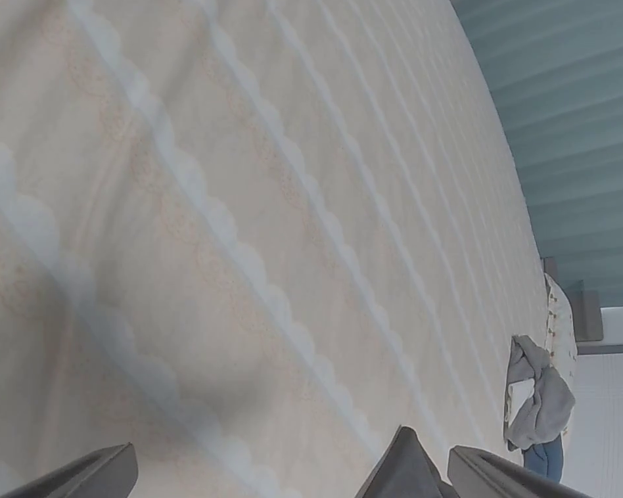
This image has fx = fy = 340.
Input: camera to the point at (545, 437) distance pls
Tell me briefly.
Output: 52.9 centimeters from the camera.
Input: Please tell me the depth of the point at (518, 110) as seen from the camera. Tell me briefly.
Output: Around 127.3 centimeters.
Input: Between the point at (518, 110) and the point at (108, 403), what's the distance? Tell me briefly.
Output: Estimated: 163.2 centimeters.
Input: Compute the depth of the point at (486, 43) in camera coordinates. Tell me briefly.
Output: Depth: 118.6 centimeters.
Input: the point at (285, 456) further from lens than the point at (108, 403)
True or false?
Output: True.
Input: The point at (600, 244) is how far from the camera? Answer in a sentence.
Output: That's 140.0 centimeters.
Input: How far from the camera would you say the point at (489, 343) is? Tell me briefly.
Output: About 51.1 centimeters from the camera.
